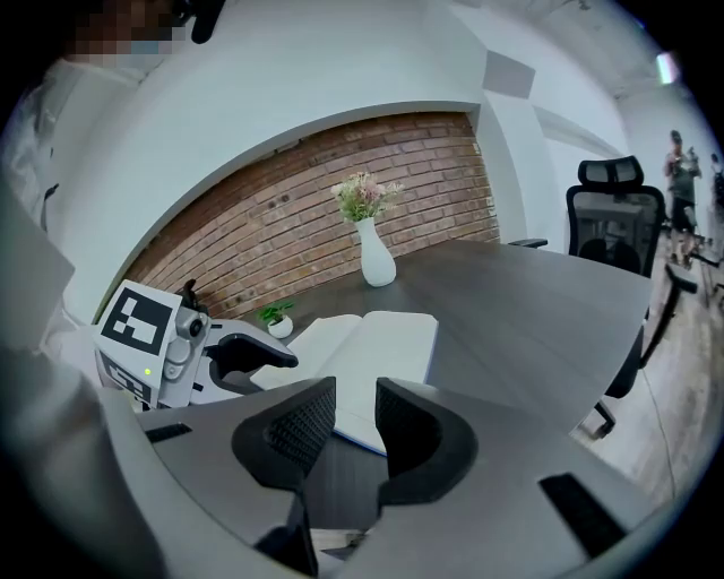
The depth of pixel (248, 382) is 27.1 centimetres.
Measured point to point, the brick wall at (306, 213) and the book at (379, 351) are 70.2 centimetres apart.
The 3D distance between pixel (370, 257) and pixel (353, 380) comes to 36.2 centimetres.
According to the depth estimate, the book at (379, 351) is 23.8 centimetres from the camera.
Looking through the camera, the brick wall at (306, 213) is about 70.7 centimetres away.
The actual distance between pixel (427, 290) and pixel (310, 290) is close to 55.3 centimetres.
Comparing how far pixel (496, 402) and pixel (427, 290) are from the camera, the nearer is pixel (496, 402).
